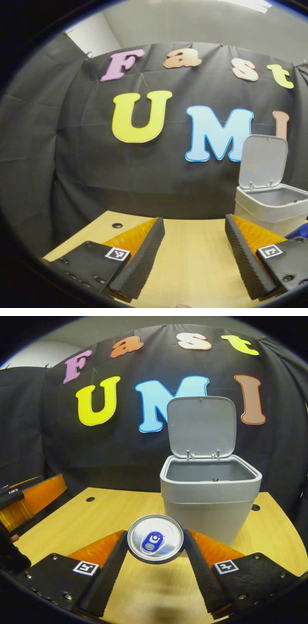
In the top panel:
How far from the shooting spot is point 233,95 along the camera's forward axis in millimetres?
650

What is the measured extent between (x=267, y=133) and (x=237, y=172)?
345 millimetres

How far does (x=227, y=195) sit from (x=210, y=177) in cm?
16.1

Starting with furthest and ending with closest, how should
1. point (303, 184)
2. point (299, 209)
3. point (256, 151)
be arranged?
point (303, 184), point (256, 151), point (299, 209)

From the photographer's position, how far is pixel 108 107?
0.787 metres

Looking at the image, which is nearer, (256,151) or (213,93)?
(256,151)

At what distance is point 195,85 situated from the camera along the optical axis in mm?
693

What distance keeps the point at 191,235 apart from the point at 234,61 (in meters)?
1.265

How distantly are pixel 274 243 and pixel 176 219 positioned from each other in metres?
0.718

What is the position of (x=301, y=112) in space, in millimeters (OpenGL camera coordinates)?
(1085, 406, -534)

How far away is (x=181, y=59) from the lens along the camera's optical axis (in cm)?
73.2

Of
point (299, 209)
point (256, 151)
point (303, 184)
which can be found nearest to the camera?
point (299, 209)

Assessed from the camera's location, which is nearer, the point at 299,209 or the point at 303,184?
the point at 299,209

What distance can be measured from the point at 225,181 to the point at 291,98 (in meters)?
0.936

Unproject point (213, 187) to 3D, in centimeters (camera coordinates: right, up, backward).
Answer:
(31.3, -20.9, -66.7)

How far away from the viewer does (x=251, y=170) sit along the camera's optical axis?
379 mm

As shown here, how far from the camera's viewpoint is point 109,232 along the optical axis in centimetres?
53.5

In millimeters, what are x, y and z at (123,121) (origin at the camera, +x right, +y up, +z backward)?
(-183, 206, -756)

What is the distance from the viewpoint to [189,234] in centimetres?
51.2

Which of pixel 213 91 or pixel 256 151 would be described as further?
pixel 213 91

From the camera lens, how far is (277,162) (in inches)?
13.93

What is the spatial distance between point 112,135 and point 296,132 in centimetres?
124.0

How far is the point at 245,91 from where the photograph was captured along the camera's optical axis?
634mm
